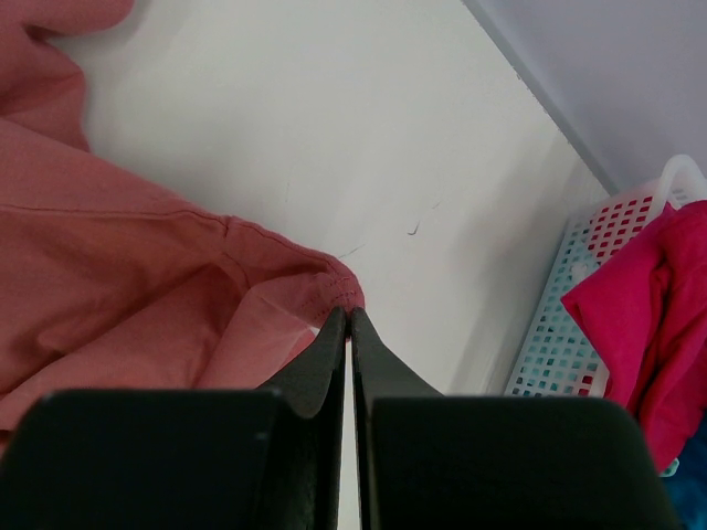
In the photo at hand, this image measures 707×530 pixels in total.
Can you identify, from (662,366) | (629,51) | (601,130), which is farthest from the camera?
(601,130)

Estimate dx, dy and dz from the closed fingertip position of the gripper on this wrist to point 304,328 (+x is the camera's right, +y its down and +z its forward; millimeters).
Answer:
(-21, 12, 52)

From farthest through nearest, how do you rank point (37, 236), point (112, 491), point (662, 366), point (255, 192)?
point (662, 366)
point (255, 192)
point (37, 236)
point (112, 491)

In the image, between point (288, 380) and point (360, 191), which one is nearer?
point (288, 380)

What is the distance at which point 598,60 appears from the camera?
1.300 ft

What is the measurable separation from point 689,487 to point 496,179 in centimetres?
29.7

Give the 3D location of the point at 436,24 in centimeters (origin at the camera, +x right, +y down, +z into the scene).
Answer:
(6.9, -20.1, 36.0)

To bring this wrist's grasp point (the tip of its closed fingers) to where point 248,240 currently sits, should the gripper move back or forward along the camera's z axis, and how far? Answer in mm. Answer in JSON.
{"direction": "forward", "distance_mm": 46}

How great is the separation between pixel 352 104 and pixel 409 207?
3.53 inches

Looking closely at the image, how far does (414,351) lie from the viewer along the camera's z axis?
1.149ft

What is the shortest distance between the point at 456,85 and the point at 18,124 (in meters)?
0.31

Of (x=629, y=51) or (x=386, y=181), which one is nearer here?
(x=386, y=181)

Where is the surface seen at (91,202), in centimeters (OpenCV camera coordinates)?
(-11.4, -2.7, 18.5)

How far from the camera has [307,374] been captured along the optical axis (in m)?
0.09

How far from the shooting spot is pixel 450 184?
0.37 meters

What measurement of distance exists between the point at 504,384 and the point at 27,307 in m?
0.37

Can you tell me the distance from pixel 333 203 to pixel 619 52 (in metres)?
0.30

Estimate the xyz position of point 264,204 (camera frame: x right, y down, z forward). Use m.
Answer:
(-0.059, -0.039, 0.284)

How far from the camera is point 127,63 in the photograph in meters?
0.24

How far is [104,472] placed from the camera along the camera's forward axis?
30 mm

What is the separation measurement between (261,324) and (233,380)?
3.1 centimetres

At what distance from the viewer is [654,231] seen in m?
0.31

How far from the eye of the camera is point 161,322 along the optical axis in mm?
204

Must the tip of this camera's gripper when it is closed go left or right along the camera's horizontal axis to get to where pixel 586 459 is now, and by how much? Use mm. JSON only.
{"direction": "right", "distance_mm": 19}

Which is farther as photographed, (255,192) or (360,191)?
(360,191)

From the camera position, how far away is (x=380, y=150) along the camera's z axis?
33.1 centimetres

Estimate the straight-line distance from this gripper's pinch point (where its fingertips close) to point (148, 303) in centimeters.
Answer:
11.8
